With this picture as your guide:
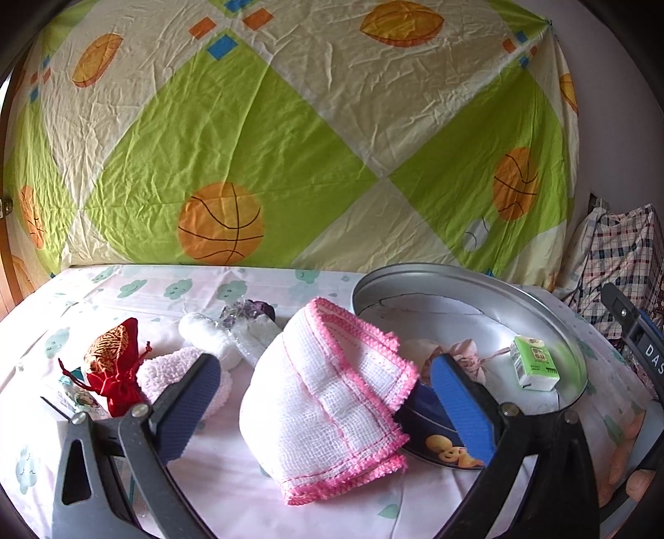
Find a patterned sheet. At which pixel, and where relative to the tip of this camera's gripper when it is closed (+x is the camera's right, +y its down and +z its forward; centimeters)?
[290, 145], offset (-4.7, -22.8, 18.5)

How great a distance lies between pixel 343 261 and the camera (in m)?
0.44

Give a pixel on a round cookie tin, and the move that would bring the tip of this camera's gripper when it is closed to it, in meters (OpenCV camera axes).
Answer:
(465, 286), offset (0.207, -0.031, 0.202)

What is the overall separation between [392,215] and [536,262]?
1.255 feet

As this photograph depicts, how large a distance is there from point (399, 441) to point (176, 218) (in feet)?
1.34

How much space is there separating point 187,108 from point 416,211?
409 millimetres

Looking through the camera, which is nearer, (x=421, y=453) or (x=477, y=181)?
(x=421, y=453)

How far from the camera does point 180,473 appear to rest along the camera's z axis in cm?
11.7

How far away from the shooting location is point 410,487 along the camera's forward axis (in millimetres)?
124

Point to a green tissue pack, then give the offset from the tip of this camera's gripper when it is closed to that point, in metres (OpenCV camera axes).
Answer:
(535, 362), offset (0.222, 0.048, 0.057)

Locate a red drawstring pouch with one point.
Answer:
(111, 368)

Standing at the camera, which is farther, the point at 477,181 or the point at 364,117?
the point at 477,181

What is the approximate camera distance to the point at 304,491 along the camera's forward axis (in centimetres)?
10.2

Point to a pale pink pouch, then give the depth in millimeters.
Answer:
(465,357), 215 millimeters

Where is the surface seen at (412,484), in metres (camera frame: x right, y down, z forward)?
(0.060, 0.139, 0.126)

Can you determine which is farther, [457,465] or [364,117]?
[364,117]

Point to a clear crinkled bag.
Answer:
[248, 319]

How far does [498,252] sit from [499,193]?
0.416 ft

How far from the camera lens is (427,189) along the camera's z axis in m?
0.39

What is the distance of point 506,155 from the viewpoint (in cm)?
34.7

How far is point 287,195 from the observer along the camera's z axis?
1.167 ft

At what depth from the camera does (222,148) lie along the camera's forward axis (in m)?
0.31

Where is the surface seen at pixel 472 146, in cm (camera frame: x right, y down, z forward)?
(26.4, -24.5, 34.6)
